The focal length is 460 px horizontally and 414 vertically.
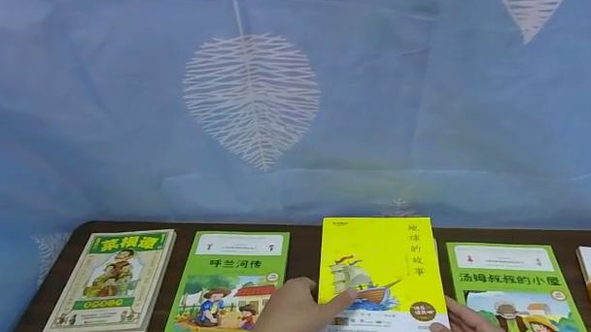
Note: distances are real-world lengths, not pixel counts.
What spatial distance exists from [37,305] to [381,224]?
0.53 metres

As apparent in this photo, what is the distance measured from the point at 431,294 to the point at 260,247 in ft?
0.89

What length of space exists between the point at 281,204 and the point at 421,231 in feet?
0.74

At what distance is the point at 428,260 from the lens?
25.25 inches

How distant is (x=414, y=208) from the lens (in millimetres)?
719

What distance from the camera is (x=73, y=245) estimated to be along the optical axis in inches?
29.65

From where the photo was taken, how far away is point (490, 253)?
2.258ft

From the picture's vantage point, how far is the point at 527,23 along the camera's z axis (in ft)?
1.59

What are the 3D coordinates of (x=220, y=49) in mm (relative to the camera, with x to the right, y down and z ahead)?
(-83, -140, 539)

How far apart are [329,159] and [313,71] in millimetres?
154

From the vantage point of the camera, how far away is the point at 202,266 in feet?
2.26

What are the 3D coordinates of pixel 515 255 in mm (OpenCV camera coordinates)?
(332, 149, 681)

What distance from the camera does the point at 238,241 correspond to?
2.402ft

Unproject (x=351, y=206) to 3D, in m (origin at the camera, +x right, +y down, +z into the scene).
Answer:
(0.091, 0.072, 0.738)

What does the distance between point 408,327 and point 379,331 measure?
3.7 centimetres

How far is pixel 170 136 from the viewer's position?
63.0 cm

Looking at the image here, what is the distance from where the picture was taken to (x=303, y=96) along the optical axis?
589mm
